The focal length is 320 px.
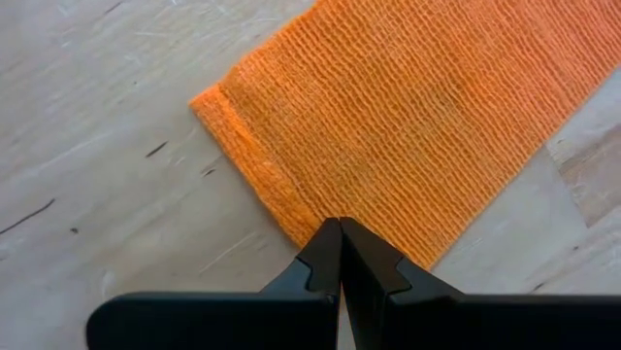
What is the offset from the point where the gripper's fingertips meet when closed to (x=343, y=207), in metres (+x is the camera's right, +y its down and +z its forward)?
(0.001, -0.008, 0.007)

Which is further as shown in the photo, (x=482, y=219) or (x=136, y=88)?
(x=482, y=219)

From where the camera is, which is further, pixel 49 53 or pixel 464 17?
pixel 464 17

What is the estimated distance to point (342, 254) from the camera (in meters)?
0.083

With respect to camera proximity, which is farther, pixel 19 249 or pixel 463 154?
pixel 463 154

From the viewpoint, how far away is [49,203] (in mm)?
99

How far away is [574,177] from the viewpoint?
5.32 inches

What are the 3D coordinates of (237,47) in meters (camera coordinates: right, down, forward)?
(-0.026, -0.045, 0.108)

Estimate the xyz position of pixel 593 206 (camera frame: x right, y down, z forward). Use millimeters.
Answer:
(124, 13, 137)

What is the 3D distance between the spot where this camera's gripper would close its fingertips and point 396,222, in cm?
2.4

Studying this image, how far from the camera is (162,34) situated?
4.08 inches

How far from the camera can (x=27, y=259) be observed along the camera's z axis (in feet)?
0.321

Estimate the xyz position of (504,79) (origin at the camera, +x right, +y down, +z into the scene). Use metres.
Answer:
(0.077, -0.039, 0.125)

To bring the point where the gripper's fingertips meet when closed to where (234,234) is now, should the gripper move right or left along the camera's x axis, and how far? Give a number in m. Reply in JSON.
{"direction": "left", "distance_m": 0.037}

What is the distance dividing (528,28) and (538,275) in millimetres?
103

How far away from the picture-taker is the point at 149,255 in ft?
0.343

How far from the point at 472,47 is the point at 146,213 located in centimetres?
13.5

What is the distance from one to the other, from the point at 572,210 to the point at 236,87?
14.9 cm

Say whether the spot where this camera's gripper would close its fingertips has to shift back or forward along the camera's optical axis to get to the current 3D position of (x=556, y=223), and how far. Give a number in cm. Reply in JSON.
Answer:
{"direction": "forward", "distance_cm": 2.4}

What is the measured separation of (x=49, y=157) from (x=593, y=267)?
0.216 metres

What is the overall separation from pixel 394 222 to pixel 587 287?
97mm

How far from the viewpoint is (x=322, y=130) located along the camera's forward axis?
113mm

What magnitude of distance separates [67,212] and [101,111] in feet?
0.112

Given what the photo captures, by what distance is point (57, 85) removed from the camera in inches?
3.87

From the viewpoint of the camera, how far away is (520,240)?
5.15 inches
